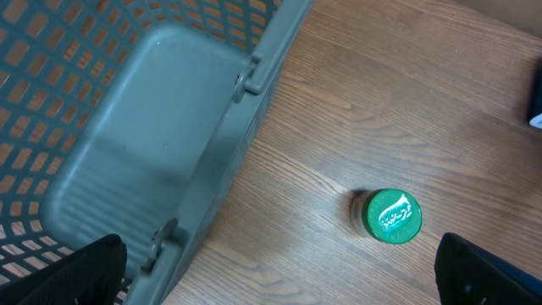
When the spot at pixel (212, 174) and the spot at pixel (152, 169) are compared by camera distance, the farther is the spot at pixel (152, 169).
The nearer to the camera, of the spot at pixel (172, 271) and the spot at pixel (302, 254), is the spot at pixel (172, 271).
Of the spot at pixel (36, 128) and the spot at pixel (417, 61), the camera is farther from the spot at pixel (417, 61).
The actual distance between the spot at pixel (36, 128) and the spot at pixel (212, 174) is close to 13.2 in.
